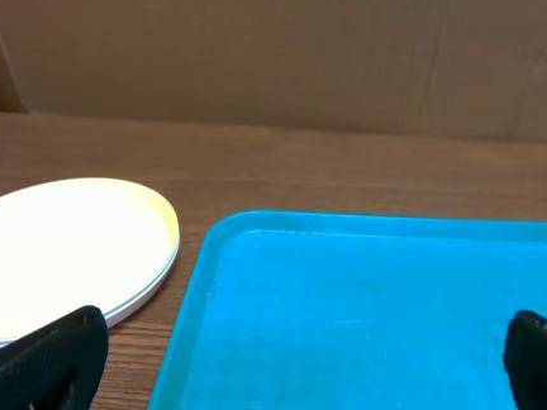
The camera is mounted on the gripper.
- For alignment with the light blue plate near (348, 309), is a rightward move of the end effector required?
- yes
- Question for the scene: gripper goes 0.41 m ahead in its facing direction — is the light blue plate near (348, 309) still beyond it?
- no
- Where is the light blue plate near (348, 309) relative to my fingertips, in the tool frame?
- right by 0.031 m; down by 0.152 m; forward by 0.168 m
